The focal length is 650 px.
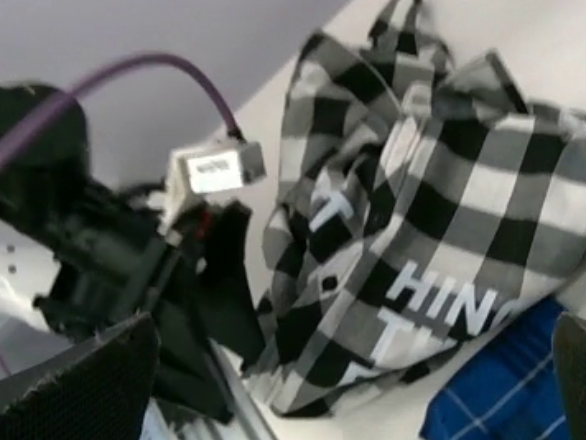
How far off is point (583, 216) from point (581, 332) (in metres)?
0.324

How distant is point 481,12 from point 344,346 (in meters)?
0.432

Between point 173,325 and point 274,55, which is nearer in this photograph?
point 173,325

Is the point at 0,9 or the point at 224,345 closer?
the point at 224,345

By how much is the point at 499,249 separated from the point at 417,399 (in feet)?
0.461

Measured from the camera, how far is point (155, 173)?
36.73 inches

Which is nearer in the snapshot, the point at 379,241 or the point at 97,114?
the point at 379,241

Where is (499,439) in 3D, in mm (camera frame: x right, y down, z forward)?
(145, 154, 436)

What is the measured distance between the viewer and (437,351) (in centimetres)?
43.9

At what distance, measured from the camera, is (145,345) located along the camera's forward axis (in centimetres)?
14.4

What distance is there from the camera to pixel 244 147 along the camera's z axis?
1.314ft

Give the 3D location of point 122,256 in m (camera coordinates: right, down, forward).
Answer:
(-0.104, 0.023, 0.413)

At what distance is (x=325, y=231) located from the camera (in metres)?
0.510

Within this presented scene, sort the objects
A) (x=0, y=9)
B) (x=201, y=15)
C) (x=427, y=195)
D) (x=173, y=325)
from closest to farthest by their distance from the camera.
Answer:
(x=173, y=325), (x=427, y=195), (x=0, y=9), (x=201, y=15)

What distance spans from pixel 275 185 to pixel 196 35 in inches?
10.14

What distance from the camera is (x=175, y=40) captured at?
2.793 feet

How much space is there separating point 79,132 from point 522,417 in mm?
343

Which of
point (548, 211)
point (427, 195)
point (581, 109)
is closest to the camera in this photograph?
point (548, 211)

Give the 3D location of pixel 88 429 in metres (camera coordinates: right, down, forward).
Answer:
(-0.035, 0.036, 0.115)

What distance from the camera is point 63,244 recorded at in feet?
1.377

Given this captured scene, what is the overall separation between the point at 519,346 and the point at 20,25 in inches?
25.33

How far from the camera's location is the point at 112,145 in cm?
89.2

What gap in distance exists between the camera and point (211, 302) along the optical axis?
1.596ft
